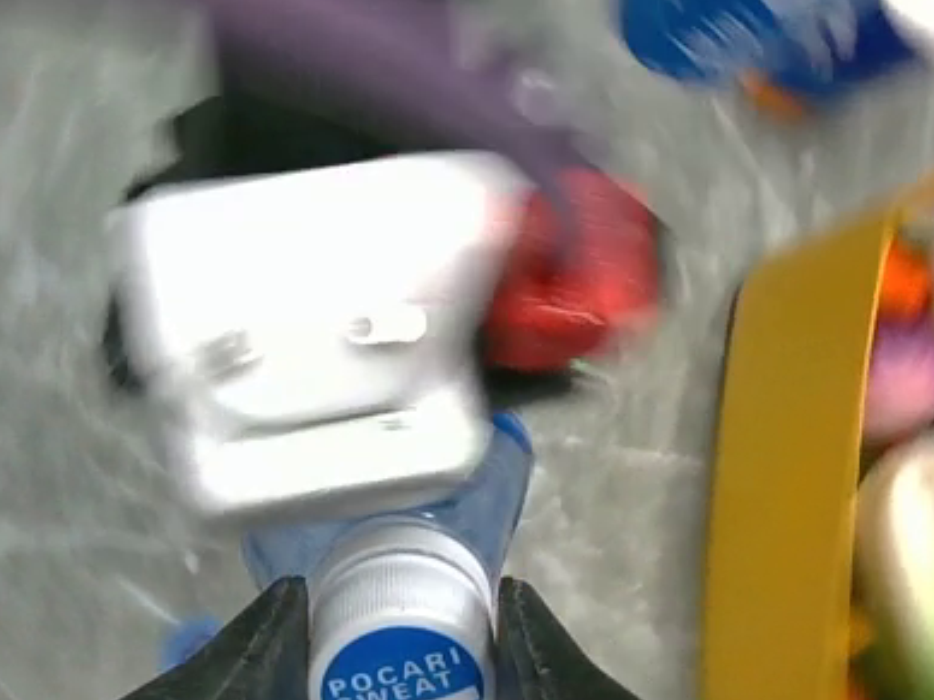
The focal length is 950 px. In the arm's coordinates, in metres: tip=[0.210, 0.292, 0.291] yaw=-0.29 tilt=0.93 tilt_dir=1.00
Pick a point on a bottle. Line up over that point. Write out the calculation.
Bottle: pixel (403, 580)
Where the gripper would land: (400, 602)
Gap right in the picture: about -0.004 m
Gap up in the picture: about 0.005 m
Picture right, in the arm's axes = (cos(yaw), sin(yaw)) = (cos(-0.29), sin(-0.29)) = (0.958, -0.286)
Picture up, in the arm's axes = (-sin(yaw), cos(yaw)) = (0.286, 0.958)
Move = gap right * picture right + gap up * picture up = -0.004 * (0.958, -0.286) + 0.005 * (0.286, 0.958) = (-0.002, 0.006) m
Target = tip + move = (0.210, 0.292) + (-0.002, 0.006) = (0.208, 0.298) m
Length of the move = sqrt((-0.002)^2 + 0.006^2) = 0.006 m
Lined up before moving (within 0.02 m)? 0.006 < 0.02, so yes
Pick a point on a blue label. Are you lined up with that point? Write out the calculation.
Blue label: pixel (403, 689)
Where the gripper would land: (400, 602)
Gap right in the picture: about -0.003 m
Gap up in the picture: about -0.010 m
Picture right, in the arm's axes = (cos(yaw), sin(yaw)) = (cos(-0.29), sin(-0.29)) = (0.958, -0.286)
Picture up, in the arm's axes = (-sin(yaw), cos(yaw)) = (0.286, 0.958)
Move = gap right * picture right + gap up * picture up = -0.003 * (0.958, -0.286) + (-0.010) * (0.286, 0.958) = (-0.006, -0.009) m
Target = tip + move = (0.210, 0.292) + (-0.006, -0.009) = (0.204, 0.283) m
Length of the move = sqrt((-0.006)^2 + (-0.009)^2) = 0.011 m
Lined up (within 0.02 m)? 0.011 < 0.02, so yes
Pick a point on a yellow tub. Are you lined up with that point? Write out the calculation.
Yellow tub: pixel (783, 633)
Where the gripper would land: (400, 602)
Gap right in the picture: about 0.255 m
Gap up in the picture: about -0.049 m
Picture right, in the arm's axes = (cos(yaw), sin(yaw)) = (cos(-0.29), sin(-0.29)) = (0.958, -0.286)
Picture up, in the arm's axes = (-sin(yaw), cos(yaw)) = (0.286, 0.958)
Move = gap right * picture right + gap up * picture up = 0.255 * (0.958, -0.286) + (-0.049) * (0.286, 0.958) = (0.230, -0.120) m
Target = tip + move = (0.210, 0.292) + (0.230, -0.120) = (0.440, 0.172) m
Length of the move = sqrt(0.230^2 + (-0.120)^2) = 0.259 m
Lined up (within 0.02 m)? 0.259 >= 0.02, so no
